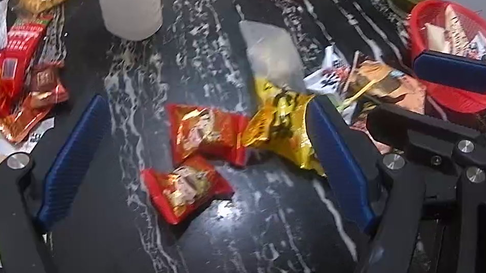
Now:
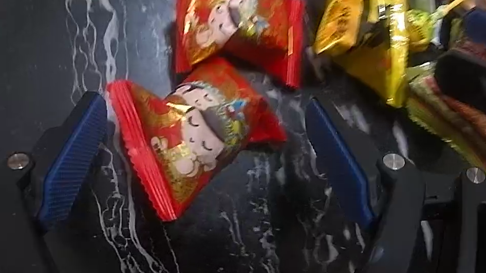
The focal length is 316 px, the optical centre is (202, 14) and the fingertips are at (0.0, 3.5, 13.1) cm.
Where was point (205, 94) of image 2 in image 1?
[185, 170]
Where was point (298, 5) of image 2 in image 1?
[244, 119]
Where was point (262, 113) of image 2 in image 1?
[218, 178]
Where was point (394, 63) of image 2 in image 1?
[299, 145]
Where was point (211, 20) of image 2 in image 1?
[189, 136]
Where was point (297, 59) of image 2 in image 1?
[241, 150]
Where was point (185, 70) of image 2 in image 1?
[179, 161]
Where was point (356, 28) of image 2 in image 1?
[268, 130]
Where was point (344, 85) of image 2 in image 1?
[275, 160]
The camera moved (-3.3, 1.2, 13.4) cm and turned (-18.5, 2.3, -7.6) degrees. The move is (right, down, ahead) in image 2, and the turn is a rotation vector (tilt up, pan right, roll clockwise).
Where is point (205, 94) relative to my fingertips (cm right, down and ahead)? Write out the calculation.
In image 1: (185, 170)
Lens distortion: too large to triangulate
Estimated depth ≈ 10.4 cm
Right of the camera = (x - centre x) · depth / focal length = (205 - 202) · 10.4 / 316 = 0.1 cm
Down from the camera = (y - centre y) · depth / focal length = (94 - 14) · 10.4 / 316 = 2.6 cm
From the fingertips = (right, down, depth) - fingertips = (0.1, 2.6, 10.4) - (0.0, 3.5, 13.1) = (0.1, -0.9, -2.7) cm
Between the fingers? maybe
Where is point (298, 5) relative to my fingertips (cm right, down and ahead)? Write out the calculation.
In image 1: (244, 119)
Lens distortion: small
With the camera's turn undone = (244, 119) rotated by (18.5, -2.3, 7.6) degrees = (222, 17)
Shift in x = 222 - 298 = -76 px
Pixels from centre = 222 - 202 = 20 px
Depth = (focal length · move right - pixels from centre · move ahead) / shift = (316 · (-3.3) - 20 · 13.4) / (-76) = (-1042.8 - 268) / (-76) = -1310.8 / (-76) = 17.2 cm
Right of the camera ≈ 5.4 cm
Down from the camera ≈ -0.5 cm
From the fingertips = (right, down, depth) - fingertips = (5.4, -0.5, 17.2) - (0.0, 3.5, 13.1) = (5.4, -4.0, 4.1) cm
Between the fingers? no
